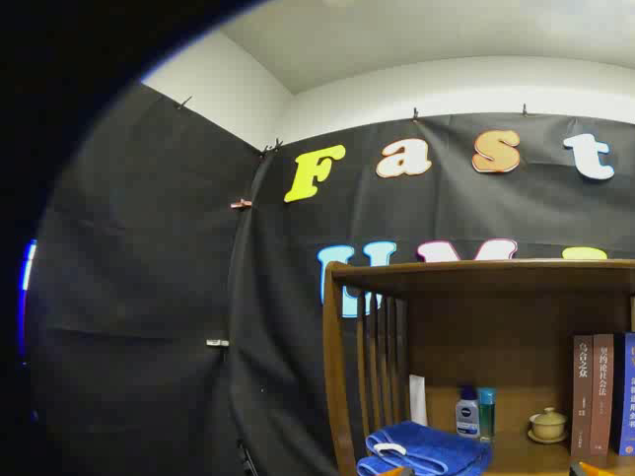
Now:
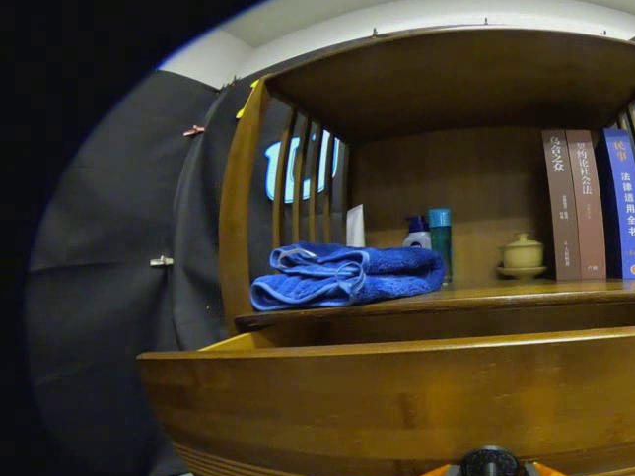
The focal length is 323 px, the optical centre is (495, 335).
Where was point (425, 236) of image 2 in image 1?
[474, 404]
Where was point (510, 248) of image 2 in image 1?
[538, 425]
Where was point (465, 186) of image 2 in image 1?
[507, 356]
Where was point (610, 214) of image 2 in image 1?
[617, 411]
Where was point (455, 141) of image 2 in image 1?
[500, 311]
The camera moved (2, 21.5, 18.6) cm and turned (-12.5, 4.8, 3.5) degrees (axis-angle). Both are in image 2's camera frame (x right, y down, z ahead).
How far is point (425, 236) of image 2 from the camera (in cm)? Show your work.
Match in image 1: (474, 404)
Lens distortion: too large to triangulate
Estimated depth: about 51.4 cm
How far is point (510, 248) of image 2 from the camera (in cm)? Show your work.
Match in image 1: (538, 425)
Lens distortion: too large to triangulate
Estimated depth: about 49.0 cm
